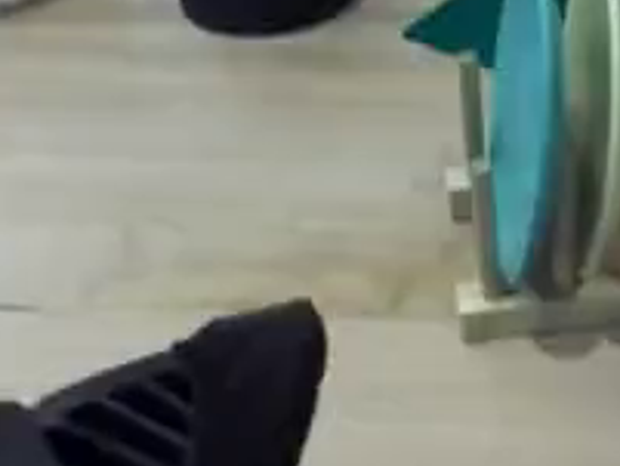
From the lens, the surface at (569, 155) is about 36 cm away.
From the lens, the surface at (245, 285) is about 44 cm away.
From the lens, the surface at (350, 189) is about 48 cm away.
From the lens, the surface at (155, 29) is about 60 cm away.
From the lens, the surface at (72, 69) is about 58 cm away.
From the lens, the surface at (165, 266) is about 46 cm away.
